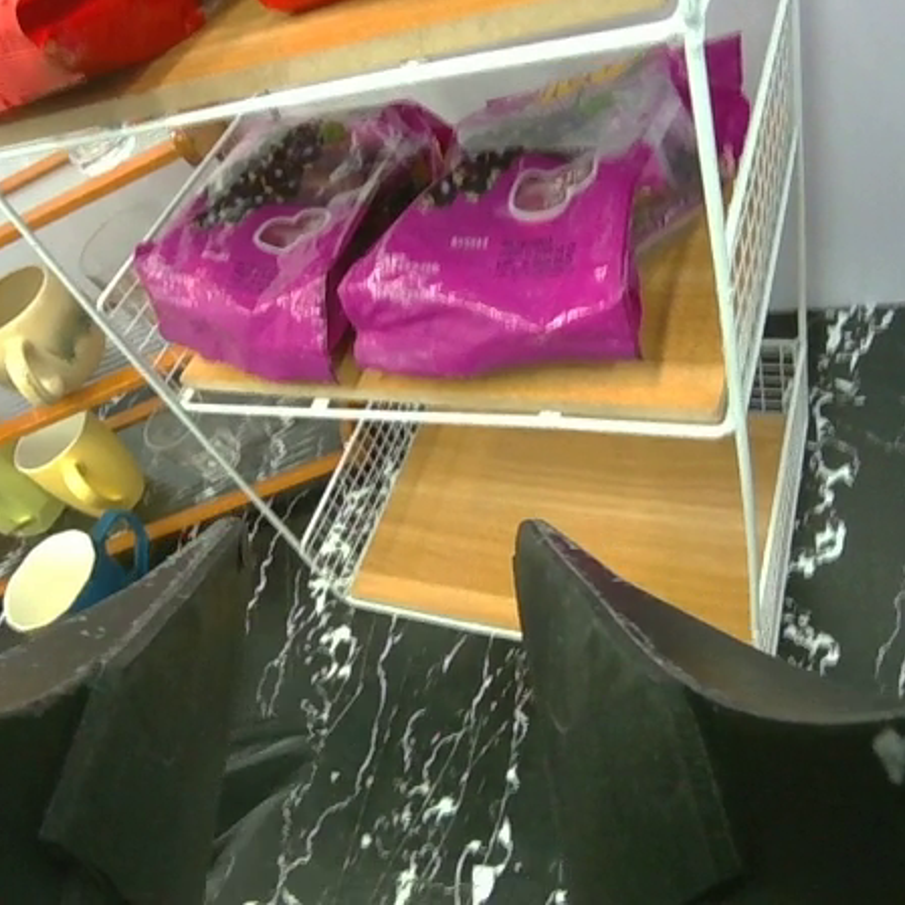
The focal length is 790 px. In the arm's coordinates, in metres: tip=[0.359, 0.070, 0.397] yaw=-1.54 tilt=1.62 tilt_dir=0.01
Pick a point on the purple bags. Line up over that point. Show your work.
Purple bags: pixel (518, 259)
Going straight down, the gripper lands: below the image
Error right in the image ≈ 0.029 m
Error up in the image ≈ 0.162 m
Image right, in the arm's axes = (cos(yaw), sin(yaw)) = (cos(-1.54), sin(-1.54)) = (0.031, -1.000)
Image up, in the arm's axes = (-sin(yaw), cos(yaw)) = (1.000, 0.031)
Move = error right × image right + error up × image up = 0.029 × (0.031, -1.000) + 0.162 × (1.000, 0.031) = (0.163, -0.024) m
New position = tip + move = (0.359, 0.070) + (0.163, -0.024) = (0.522, 0.046) m
Length of the move = √(0.163² + (-0.024)²) = 0.165 m
Already lined up (within 0.02 m)? 0.165 ≥ 0.02, so no
